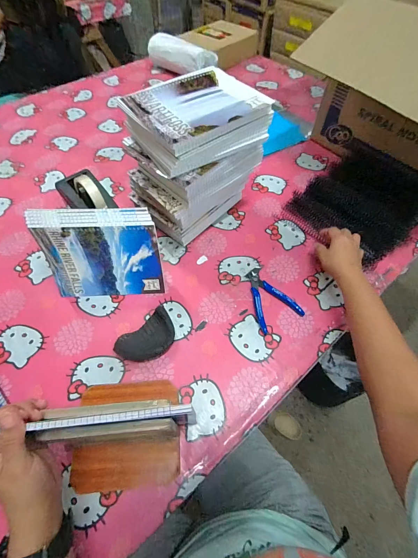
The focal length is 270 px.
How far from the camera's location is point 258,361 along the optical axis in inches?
17.49

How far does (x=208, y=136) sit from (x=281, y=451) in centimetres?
114.4

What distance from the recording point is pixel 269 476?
43.7 cm

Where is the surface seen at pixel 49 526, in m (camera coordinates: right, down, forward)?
(-0.155, 0.241, 0.251)

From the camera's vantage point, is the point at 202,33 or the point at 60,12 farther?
the point at 60,12

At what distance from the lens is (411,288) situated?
1574 millimetres

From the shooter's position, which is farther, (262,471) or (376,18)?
(376,18)

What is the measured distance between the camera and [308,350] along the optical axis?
45.2cm

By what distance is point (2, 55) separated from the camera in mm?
1394

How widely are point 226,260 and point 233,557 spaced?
43.3 centimetres

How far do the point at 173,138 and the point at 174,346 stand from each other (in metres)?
0.320

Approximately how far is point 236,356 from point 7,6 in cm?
181.7

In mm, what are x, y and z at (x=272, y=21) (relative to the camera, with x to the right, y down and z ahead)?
(459, -1831, 1965)

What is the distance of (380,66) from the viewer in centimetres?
53.8

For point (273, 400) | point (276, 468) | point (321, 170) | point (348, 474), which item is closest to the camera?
point (273, 400)

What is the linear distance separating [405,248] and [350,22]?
18.14 inches

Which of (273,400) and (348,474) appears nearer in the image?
(273,400)

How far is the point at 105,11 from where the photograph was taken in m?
1.560

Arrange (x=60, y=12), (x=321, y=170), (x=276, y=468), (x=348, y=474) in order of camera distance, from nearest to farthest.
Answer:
(x=276, y=468) < (x=321, y=170) < (x=348, y=474) < (x=60, y=12)

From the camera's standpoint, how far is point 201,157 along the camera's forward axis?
0.423 m

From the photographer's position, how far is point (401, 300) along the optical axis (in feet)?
5.434

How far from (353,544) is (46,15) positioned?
2466 mm

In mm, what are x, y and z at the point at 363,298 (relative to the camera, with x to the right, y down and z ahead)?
(233, 30, 401)
